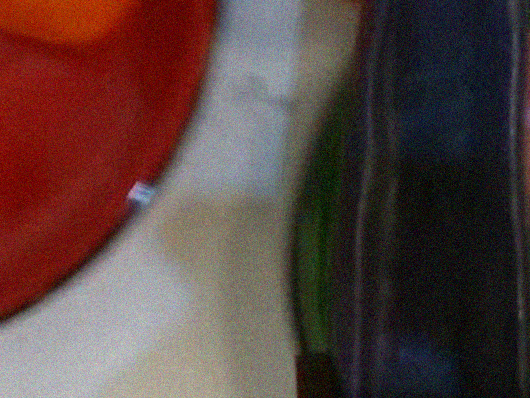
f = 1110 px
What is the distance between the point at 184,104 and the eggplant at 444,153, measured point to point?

200 mm

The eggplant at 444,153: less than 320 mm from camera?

yes

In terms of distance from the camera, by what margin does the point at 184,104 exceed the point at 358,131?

187 mm

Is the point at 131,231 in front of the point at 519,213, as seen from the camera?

no

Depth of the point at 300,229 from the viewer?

355 mm

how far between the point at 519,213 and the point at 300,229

192 mm

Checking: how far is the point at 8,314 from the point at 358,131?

219 mm

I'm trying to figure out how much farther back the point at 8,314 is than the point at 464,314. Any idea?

199 mm

